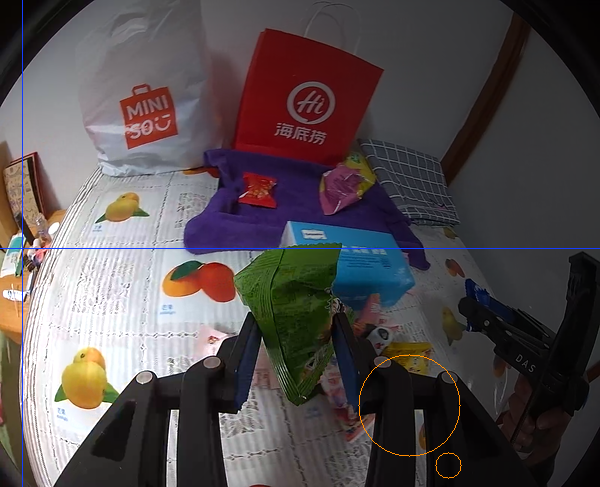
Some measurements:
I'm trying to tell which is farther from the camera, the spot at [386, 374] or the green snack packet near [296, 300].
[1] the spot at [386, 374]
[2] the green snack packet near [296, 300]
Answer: [2] the green snack packet near [296, 300]
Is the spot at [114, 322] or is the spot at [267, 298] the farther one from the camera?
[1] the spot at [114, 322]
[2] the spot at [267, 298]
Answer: [1] the spot at [114, 322]
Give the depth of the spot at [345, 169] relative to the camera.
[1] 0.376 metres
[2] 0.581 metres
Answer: [1] 0.376 metres
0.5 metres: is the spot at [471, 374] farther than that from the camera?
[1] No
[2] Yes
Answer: [1] No
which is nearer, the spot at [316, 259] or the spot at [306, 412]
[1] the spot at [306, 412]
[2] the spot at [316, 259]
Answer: [2] the spot at [316, 259]
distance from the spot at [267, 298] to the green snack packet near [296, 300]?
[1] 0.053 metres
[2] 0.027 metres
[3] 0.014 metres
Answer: [3] 0.014 metres
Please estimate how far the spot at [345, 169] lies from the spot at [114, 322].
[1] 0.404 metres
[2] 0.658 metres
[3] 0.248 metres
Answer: [1] 0.404 metres
